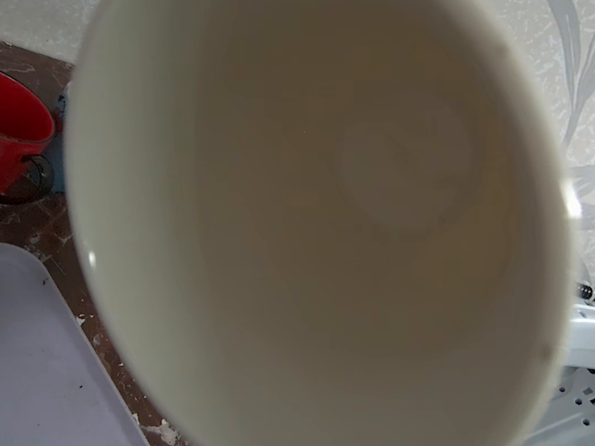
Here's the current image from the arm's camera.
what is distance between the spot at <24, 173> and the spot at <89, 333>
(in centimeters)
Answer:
About 15.5 cm
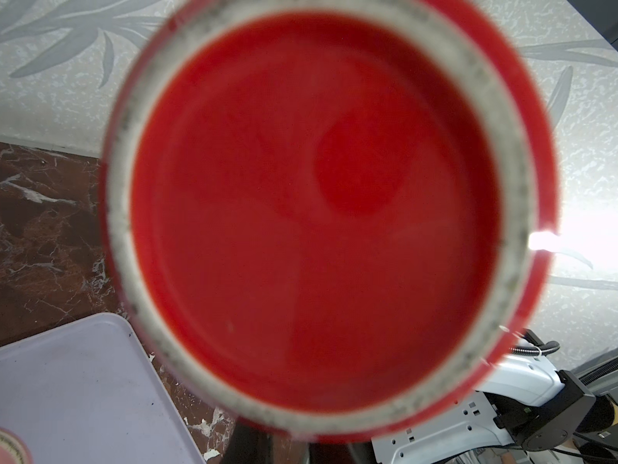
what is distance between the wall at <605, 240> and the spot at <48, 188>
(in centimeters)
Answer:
About 110.4 cm
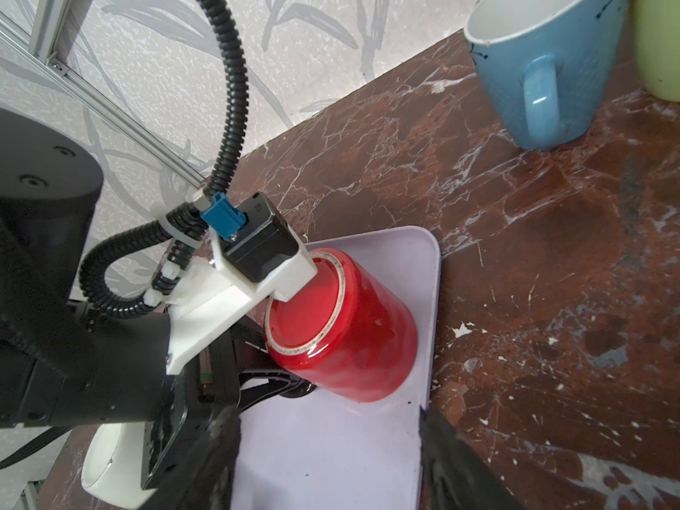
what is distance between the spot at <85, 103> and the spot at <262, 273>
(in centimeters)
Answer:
About 84.1 cm
